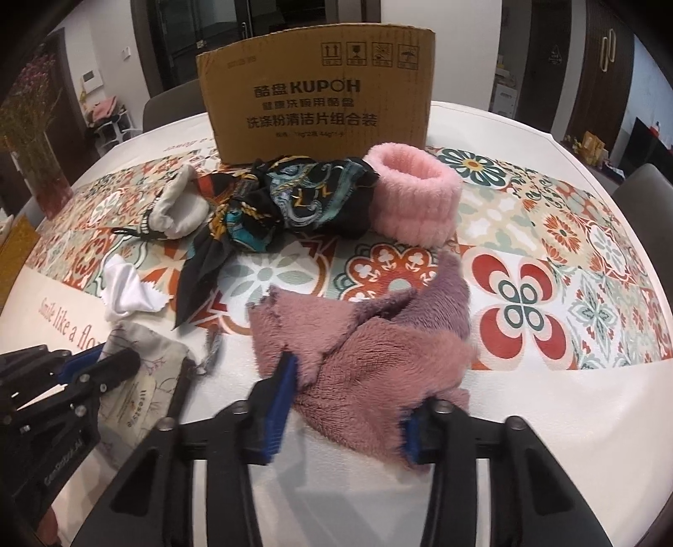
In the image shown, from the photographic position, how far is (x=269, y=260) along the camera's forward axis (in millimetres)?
180

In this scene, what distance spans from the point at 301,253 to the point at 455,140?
0.299 meters

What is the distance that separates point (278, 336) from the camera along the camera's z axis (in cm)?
12.4

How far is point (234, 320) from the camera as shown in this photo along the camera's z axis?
0.502ft

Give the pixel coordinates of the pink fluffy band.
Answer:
(414,200)

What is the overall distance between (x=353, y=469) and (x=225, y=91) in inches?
12.64

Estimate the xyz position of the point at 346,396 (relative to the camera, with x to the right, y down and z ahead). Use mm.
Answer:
(3, 44, 102)

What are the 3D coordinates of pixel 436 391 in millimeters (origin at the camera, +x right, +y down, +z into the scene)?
(34, 36, 82)

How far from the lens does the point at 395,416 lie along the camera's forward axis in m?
0.086

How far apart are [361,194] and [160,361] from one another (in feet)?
0.518

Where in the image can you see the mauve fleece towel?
[366,341]

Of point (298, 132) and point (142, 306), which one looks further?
point (298, 132)

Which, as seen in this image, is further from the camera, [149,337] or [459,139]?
[459,139]

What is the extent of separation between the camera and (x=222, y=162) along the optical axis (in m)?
0.264

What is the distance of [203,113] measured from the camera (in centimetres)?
51.8

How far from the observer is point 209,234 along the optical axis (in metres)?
0.184

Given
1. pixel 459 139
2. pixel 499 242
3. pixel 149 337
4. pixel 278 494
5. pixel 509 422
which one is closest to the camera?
pixel 509 422

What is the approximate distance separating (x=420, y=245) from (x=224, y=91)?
0.791 feet

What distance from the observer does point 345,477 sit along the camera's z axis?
0.101 m
